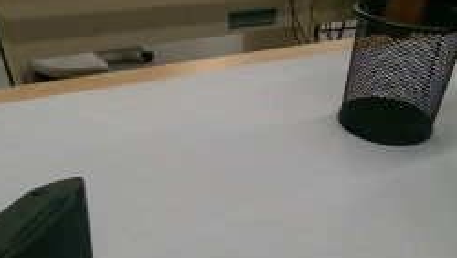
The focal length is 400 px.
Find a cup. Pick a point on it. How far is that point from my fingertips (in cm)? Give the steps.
Where the fingertips would meet: pixel (266, 194), depth ~ 11.4 cm
Cup: pixel (404, 53), depth ~ 28.9 cm
Forward = object depth - fingertip depth = 28.9 - 11.4 = 17.5 cm
Right of the fingertips ~ 11.6 cm
Down from the fingertips ~ -9.1 cm
Straight-line distance = sqrt(forward**2 + right**2 + down**2) = sqrt(17.5**2 + 11.6**2 + (-9.1)**2) = 22.9 cm
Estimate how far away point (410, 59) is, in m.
0.290
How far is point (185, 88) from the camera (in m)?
0.418
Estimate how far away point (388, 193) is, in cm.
27.6
